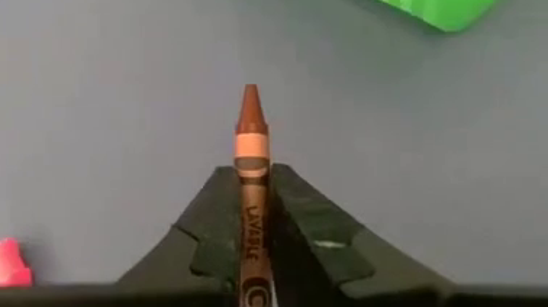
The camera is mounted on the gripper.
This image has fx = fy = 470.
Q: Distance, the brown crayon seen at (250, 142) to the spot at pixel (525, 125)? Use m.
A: Approximately 0.08 m
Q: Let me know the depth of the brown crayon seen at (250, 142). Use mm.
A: Approximately 107 mm
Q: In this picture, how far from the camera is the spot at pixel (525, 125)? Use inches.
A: Approximately 5 in
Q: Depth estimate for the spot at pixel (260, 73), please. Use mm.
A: Approximately 147 mm
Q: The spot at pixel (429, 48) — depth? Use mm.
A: Approximately 143 mm
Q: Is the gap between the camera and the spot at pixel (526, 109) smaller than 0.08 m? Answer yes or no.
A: No
